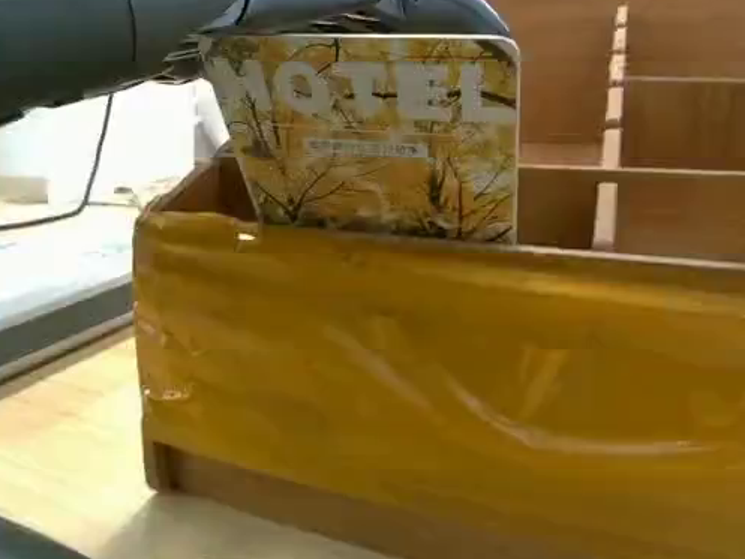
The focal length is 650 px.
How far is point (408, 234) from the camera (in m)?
0.127
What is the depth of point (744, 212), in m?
0.128
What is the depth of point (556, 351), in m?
0.113
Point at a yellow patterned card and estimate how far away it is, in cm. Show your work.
Position in the image: (371, 119)
Endpoints: (231, 135), (516, 139)
Size in the image = sqrt((516 - 231)^2 + (139 - 135)^2) = 285 px
Actual size ≈ 5.4 cm
Distance from the camera = focal length * actual size / size in the image = 650 * 5.4 / 285 = 12.3 cm
